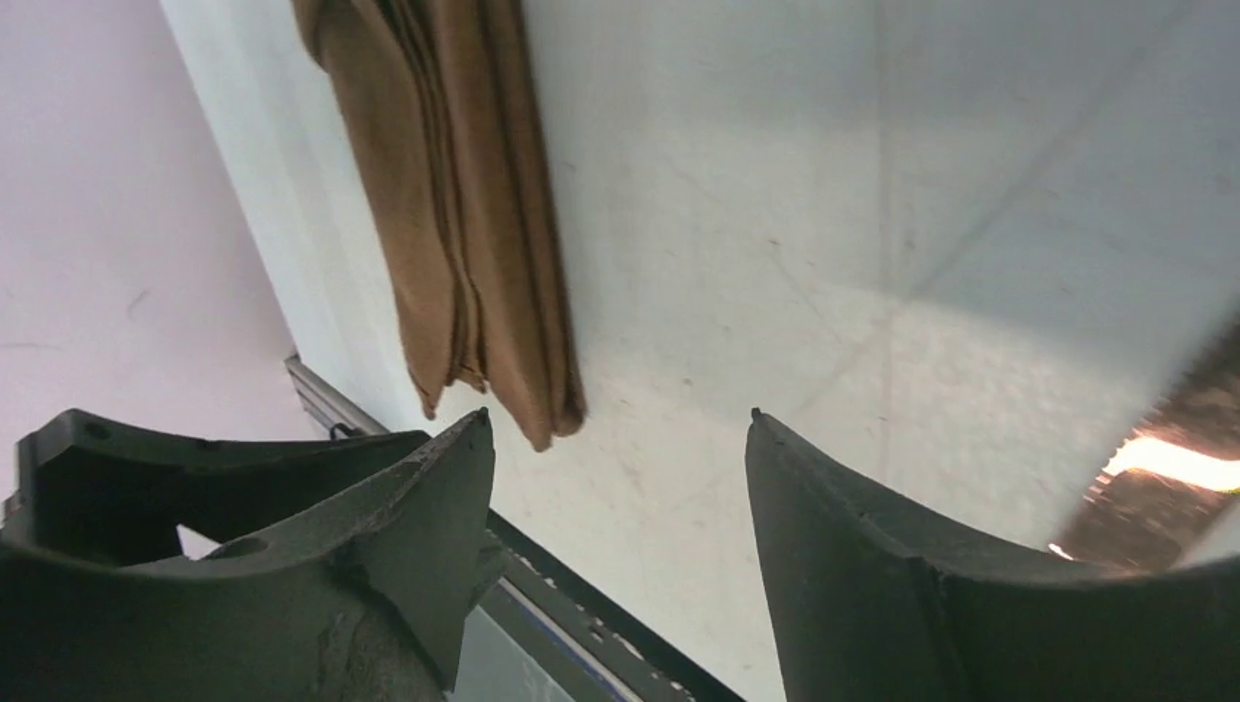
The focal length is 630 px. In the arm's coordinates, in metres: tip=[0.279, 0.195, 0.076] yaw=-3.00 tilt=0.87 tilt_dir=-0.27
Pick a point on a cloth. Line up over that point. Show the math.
Cloth: pixel (424, 59)
Going straight down, the gripper lands at: (783, 325)
Offset right in the image ≈ -0.175 m
Offset up in the image ≈ 0.055 m
Image right, in the arm's axes = (cos(yaw), sin(yaw)) = (cos(-3.00), sin(-3.00)) = (-0.990, -0.141)
Image up, in the arm's axes = (-sin(yaw), cos(yaw)) = (0.141, -0.990)
Move = offset right × image right + offset up × image up = -0.175 × (-0.990, -0.141) + 0.055 × (0.141, -0.990) = (0.181, -0.030) m
Goal = tip + move = (0.279, 0.195) + (0.181, -0.030) = (0.460, 0.165) m
Length of the move = √(0.181² + (-0.030)²) = 0.183 m
Lined up before moving (within 0.02 m)? 0.183 ≥ 0.02, so no
